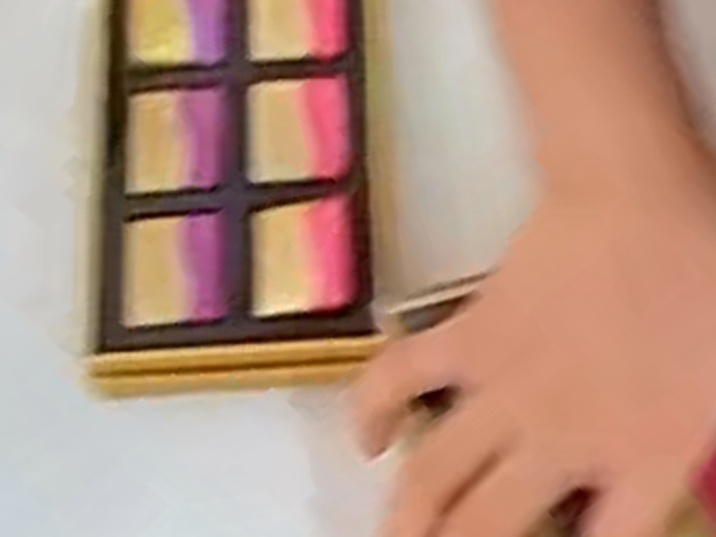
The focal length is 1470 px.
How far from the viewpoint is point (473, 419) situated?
1.338ft

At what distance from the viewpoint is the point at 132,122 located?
0.53m

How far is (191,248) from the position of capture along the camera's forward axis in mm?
505

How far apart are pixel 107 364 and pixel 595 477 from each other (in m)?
0.18

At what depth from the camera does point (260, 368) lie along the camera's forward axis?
498 mm

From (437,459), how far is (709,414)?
76 mm

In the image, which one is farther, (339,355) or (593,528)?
(339,355)

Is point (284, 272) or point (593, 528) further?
point (284, 272)

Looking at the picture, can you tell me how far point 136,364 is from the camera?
1.623 feet

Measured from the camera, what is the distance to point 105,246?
507 millimetres

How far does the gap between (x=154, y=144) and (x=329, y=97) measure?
0.06m

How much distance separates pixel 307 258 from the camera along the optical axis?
1.637 ft

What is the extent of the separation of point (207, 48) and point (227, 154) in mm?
46

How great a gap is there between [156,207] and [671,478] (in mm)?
210

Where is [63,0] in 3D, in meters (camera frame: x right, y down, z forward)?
(-0.117, -0.107, 0.609)

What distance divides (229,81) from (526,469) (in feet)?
0.65

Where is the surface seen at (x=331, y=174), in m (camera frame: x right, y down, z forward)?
(-0.009, -0.032, 0.515)

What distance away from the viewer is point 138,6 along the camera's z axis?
54.8 centimetres

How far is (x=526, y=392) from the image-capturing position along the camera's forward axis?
0.40m

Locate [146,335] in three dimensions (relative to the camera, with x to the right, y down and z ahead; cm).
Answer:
(-7.0, 2.2, 49.5)
